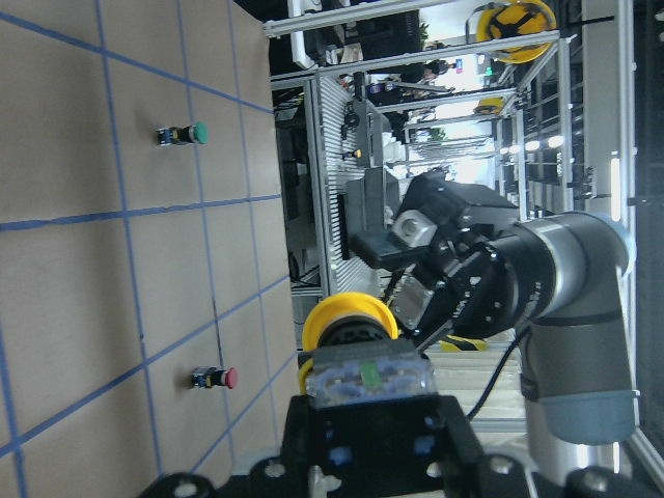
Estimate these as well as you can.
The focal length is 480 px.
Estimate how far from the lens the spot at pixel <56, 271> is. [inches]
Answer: 23.8 in
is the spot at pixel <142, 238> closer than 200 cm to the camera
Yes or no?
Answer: Yes
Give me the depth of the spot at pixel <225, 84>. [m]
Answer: 1.111 m
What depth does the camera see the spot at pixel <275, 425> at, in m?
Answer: 1.286 m
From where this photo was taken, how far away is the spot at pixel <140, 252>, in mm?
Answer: 771 mm
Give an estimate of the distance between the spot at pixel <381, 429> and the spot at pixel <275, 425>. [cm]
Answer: 124.7 cm
